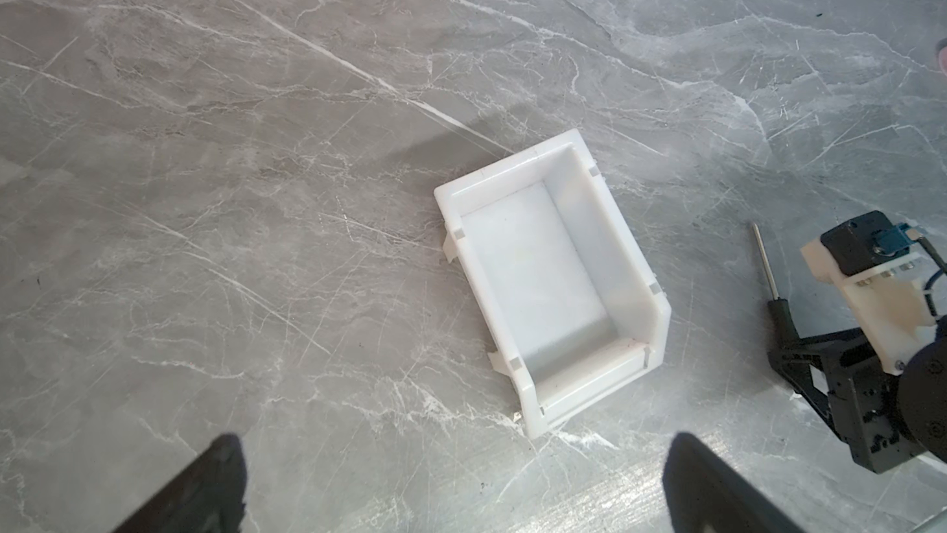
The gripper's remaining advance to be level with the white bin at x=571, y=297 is 23.9 cm.
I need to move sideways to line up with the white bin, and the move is 9.0 cm right.
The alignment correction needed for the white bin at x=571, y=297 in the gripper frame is 9.0 cm right and 14.0 cm down.
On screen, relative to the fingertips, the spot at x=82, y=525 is lower.
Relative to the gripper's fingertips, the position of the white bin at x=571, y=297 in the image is higher.
